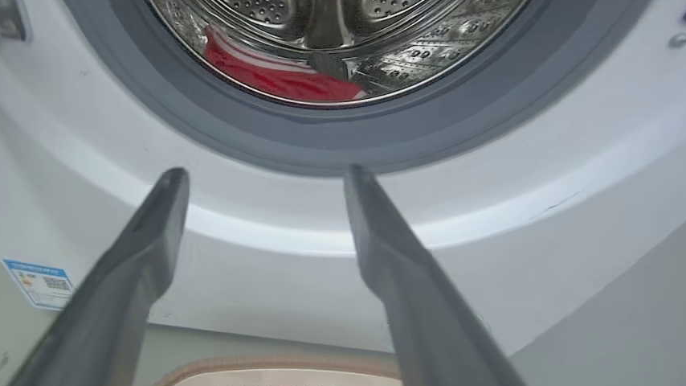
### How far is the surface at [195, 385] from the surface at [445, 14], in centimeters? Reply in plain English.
The real-world distance between the surface at [195, 385] and the surface at [445, 14] is approximately 58.6 cm.

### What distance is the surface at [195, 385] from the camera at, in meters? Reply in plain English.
Measured from the camera, the surface at [195, 385] is 0.366 m away.

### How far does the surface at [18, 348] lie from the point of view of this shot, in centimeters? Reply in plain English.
The z-distance from the camera to the surface at [18, 348] is 45.4 cm.

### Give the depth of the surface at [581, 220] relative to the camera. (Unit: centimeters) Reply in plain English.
Relative to the camera, the surface at [581, 220] sits at a depth of 33.8 cm.

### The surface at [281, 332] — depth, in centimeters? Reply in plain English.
The distance between the lens and the surface at [281, 332] is 49.2 cm.

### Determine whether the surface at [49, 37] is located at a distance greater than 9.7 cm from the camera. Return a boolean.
true

